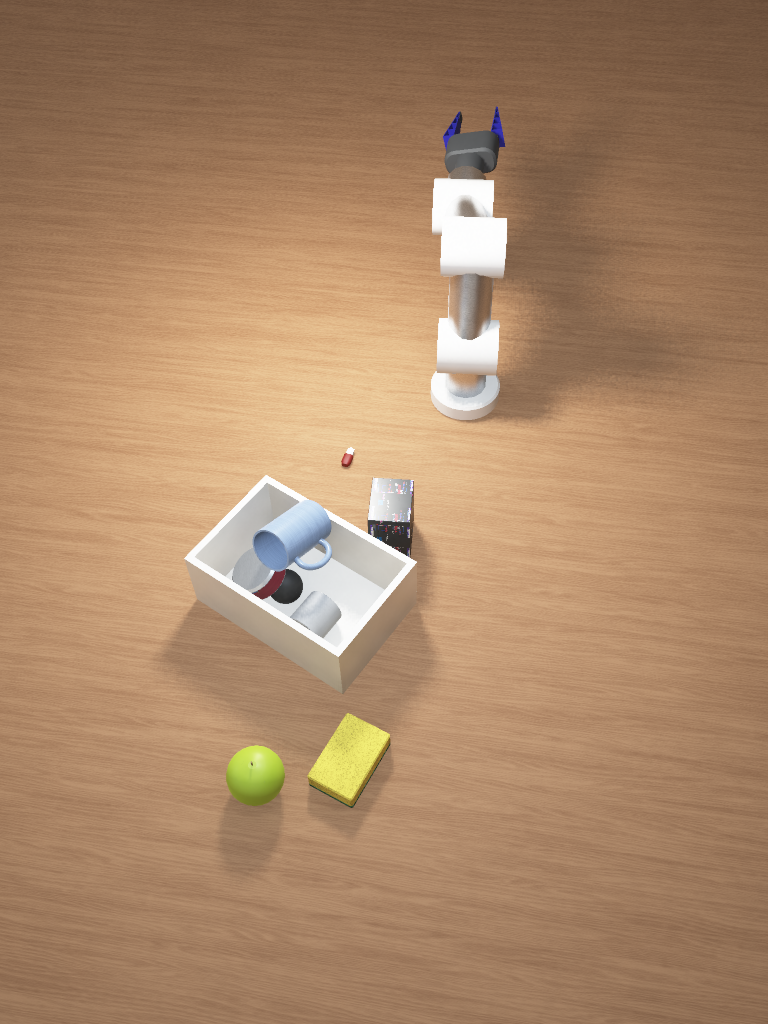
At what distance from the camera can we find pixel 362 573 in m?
1.702

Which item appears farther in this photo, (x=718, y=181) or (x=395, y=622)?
(x=718, y=181)

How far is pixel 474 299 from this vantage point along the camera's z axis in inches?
69.02

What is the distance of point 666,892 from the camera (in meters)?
1.401

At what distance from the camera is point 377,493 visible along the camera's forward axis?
1.669m

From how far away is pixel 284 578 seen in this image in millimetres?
1644

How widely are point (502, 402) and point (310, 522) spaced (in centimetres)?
52.1

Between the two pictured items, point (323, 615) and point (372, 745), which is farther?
point (323, 615)

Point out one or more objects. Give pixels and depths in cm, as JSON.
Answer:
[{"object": "mug", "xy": [294, 536], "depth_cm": 157.6}, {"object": "ball", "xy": [289, 588], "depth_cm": 164.1}]

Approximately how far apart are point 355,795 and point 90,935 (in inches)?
15.69

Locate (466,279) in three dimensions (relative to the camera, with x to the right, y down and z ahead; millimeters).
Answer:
(139, -391, 1735)

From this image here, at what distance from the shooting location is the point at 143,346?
204.5cm

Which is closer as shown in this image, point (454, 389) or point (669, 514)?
point (669, 514)

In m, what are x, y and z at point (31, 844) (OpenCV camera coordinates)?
(-0.499, 0.470, 1.459)

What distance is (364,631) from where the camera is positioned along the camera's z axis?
153.2 cm

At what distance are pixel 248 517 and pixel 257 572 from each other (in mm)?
109

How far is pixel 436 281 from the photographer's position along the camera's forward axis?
84.23 inches

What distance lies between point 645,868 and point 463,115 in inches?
71.17
